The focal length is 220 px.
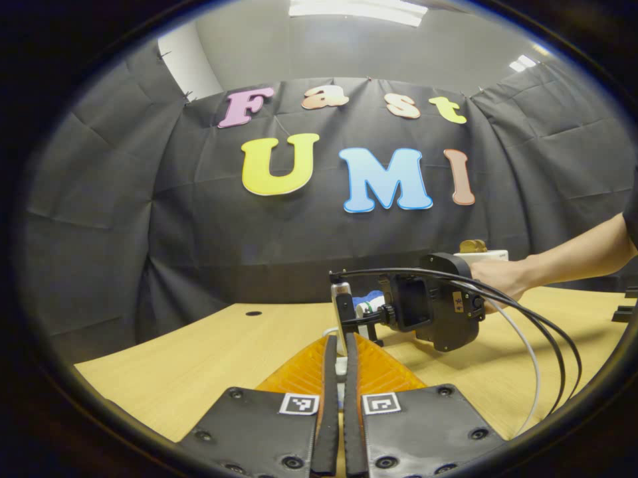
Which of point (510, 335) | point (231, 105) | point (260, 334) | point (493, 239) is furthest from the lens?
point (231, 105)

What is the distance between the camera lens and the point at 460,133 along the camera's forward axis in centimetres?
84.9

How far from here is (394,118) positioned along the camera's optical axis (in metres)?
0.879

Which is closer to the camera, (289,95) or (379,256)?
(379,256)

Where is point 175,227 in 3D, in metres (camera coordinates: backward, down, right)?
(-0.813, -0.063, -0.654)

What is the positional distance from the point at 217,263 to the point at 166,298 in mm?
362

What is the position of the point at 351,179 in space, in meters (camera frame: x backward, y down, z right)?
(-0.839, -0.276, 0.127)

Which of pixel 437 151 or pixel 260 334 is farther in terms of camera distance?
pixel 437 151

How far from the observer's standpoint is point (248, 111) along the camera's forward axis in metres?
0.919

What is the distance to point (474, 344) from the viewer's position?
0.945 ft

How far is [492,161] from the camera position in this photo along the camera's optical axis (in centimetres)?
78.8

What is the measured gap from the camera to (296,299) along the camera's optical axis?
85.0 cm

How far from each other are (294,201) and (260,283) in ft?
1.309

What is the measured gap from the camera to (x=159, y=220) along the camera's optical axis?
800mm

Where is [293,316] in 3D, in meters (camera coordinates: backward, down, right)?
(-0.674, 0.292, -0.091)

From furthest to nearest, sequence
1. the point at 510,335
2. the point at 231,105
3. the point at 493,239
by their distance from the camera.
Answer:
the point at 231,105 > the point at 493,239 > the point at 510,335

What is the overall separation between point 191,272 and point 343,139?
96.0 centimetres

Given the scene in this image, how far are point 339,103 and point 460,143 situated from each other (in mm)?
686

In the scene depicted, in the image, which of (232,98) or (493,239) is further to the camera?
(232,98)

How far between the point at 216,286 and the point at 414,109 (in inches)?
55.88

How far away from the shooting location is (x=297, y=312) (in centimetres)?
72.8

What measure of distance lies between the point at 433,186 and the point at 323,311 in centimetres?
74.8

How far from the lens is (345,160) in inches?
33.46
